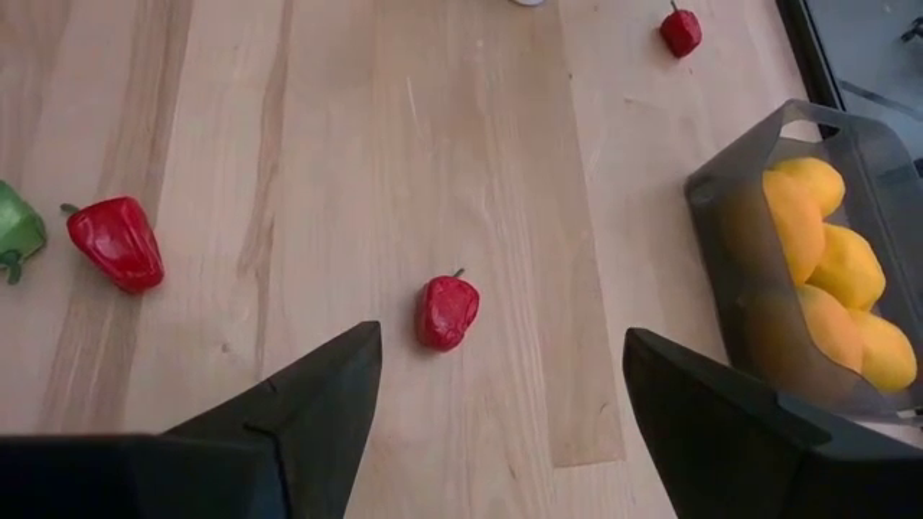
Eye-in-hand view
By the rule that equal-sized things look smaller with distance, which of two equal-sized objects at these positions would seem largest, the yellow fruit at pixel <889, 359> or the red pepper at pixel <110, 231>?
the red pepper
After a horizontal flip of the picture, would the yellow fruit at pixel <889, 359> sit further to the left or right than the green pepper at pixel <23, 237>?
left
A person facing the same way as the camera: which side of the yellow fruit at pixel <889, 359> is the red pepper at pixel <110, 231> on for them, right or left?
left
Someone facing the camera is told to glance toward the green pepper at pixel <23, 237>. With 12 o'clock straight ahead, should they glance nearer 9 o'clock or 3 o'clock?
3 o'clock
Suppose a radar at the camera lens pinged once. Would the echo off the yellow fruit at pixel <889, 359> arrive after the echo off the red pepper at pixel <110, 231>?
yes
